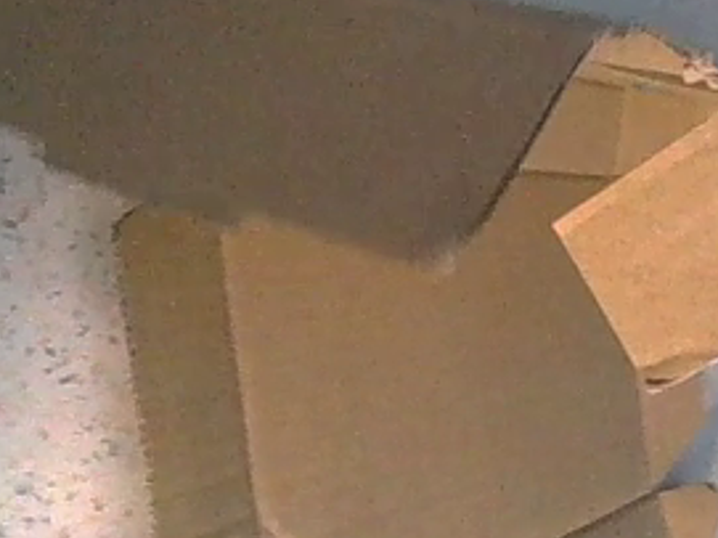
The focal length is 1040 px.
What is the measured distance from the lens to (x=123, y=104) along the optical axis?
224 millimetres

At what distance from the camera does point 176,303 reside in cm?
29.3

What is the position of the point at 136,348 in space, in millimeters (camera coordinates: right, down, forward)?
(-60, 22, 284)

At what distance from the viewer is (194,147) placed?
0.683ft

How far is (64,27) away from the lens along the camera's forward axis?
24.5cm

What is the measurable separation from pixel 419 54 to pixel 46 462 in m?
0.145

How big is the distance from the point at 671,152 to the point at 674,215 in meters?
0.013

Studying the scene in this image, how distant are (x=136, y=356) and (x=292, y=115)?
0.369 ft

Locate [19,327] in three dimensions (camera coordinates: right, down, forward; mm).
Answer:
(-84, 15, 262)

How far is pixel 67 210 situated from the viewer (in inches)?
10.93

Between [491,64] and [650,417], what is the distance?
14.39 inches

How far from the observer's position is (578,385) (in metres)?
0.450

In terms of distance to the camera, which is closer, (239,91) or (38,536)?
(239,91)

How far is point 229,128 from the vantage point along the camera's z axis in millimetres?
205

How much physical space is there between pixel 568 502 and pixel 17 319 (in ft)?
0.845

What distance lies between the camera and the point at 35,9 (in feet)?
0.834

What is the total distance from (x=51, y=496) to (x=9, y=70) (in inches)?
4.07

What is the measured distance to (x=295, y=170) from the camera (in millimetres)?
191

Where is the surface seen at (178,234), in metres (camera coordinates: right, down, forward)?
(-0.050, -0.009, 0.295)
